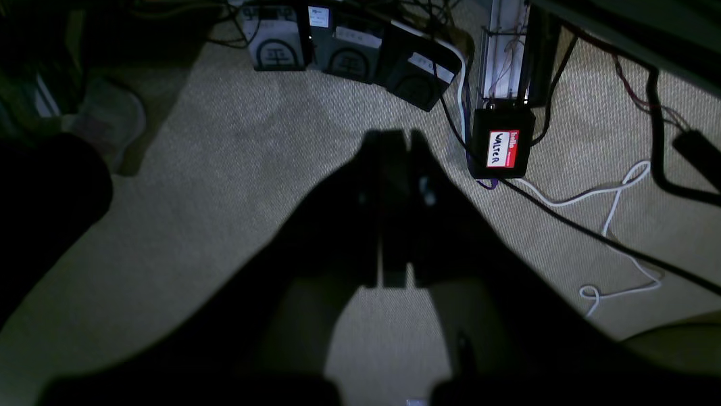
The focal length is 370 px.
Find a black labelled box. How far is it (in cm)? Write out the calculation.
Location: (501, 149)
Edges: (500, 177), (502, 107)
Apparent size = sqrt((502 - 500)^2 + (177 - 107)^2) = 70 px
Real size: about 12.4 cm
Depth = focal length * real size / apparent size = 370 * 12.4 / 70 = 65.5 cm
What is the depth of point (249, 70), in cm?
64.7
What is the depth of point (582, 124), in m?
0.701
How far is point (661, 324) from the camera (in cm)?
98.9
